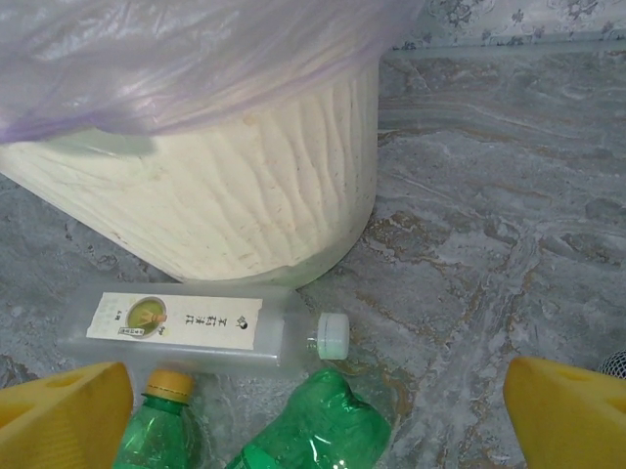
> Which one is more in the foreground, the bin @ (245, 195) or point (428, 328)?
the bin @ (245, 195)
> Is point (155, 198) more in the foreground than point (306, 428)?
yep
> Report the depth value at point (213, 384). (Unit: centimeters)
about 28.6 centimeters
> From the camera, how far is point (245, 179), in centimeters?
about 17.6 centimeters
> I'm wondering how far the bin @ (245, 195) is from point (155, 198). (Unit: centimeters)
about 4.1 centimeters
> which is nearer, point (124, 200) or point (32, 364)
point (124, 200)
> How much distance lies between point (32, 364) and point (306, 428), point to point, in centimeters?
about 26.3 centimeters
